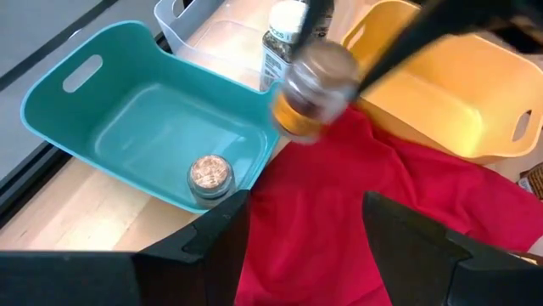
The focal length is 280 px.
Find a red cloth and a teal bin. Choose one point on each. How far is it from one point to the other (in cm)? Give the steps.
Red cloth: at (310, 267), depth ~ 24.1 cm
Teal bin: at (132, 109), depth ~ 32.1 cm
Offset in the image plane ~ 25.0 cm
Depth offset = 32.1 - 24.1 = 8.0 cm
Straight-line distance = sqrt(offset in the image plane**2 + depth offset**2) = sqrt(25.0**2 + 8.0**2) = 26.2 cm
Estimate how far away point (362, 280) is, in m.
0.245
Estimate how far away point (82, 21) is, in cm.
160.6
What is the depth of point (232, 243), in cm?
8.2
